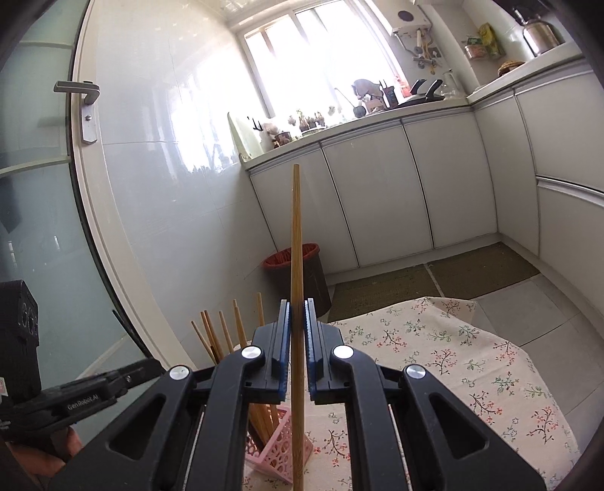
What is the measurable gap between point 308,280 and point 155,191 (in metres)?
0.68

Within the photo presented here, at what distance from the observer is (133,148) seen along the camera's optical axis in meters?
0.51

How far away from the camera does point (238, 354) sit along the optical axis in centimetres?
7.7

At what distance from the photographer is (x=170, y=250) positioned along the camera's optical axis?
61.1 centimetres

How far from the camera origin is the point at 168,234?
615 mm

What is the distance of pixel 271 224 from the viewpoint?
121.0 cm

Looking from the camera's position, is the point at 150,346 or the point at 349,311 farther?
the point at 349,311

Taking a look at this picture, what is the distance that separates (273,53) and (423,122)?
143.5 cm

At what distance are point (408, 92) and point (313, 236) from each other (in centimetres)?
122.5

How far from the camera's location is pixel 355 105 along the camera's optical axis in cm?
138.5

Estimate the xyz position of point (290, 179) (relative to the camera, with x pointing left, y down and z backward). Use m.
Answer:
(0.033, -0.346, -1.096)

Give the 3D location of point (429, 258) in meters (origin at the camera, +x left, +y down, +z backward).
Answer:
(-0.677, 0.043, -1.057)

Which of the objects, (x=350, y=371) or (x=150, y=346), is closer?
(x=350, y=371)

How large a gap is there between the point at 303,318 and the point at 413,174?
1.04 meters

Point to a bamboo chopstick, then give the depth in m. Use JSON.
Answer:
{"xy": [296, 234], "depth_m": 0.137}

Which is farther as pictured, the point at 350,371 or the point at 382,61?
the point at 382,61

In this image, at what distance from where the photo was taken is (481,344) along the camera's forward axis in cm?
26.5

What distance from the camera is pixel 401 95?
48.54 inches
